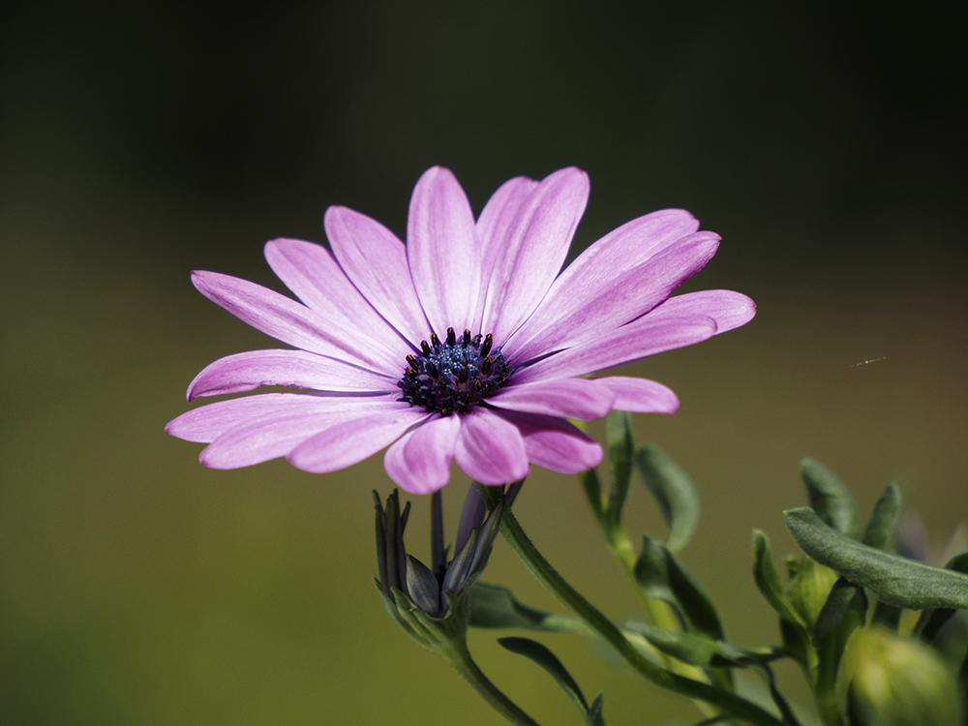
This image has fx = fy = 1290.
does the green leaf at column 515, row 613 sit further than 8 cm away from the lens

Yes

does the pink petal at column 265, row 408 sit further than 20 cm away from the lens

No

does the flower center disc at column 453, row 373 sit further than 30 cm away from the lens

No

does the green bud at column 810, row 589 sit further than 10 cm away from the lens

Yes

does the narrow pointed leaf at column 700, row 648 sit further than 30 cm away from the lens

No

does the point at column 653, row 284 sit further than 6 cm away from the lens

Yes

